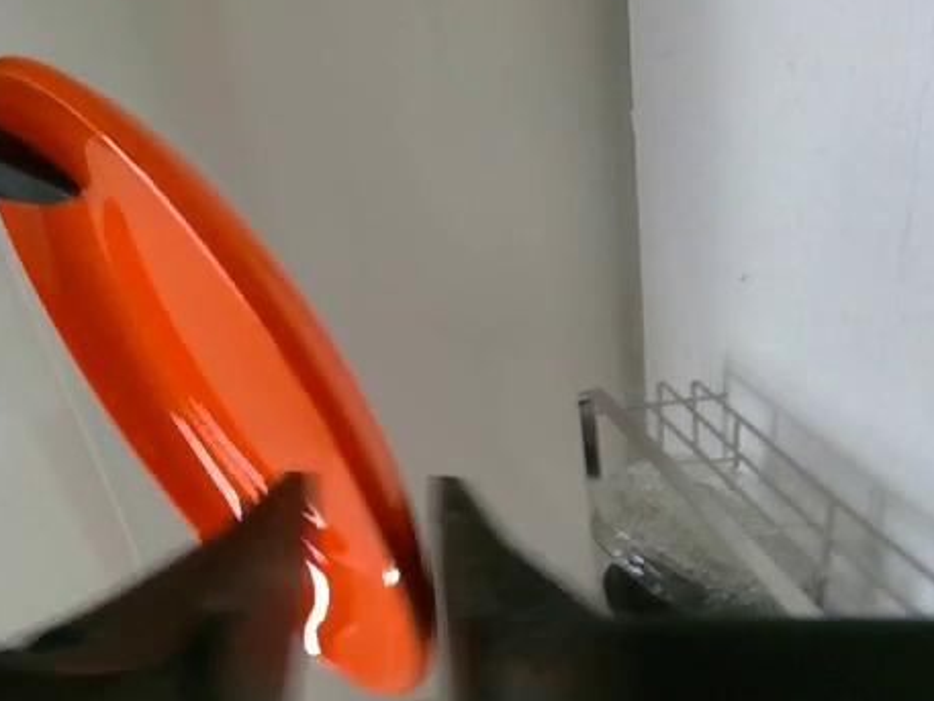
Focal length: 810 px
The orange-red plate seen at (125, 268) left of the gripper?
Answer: yes
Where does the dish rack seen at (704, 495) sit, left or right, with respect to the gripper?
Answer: right
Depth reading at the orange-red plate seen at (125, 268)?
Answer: about 202 millimetres
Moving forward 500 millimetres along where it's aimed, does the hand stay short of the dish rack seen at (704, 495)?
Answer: no
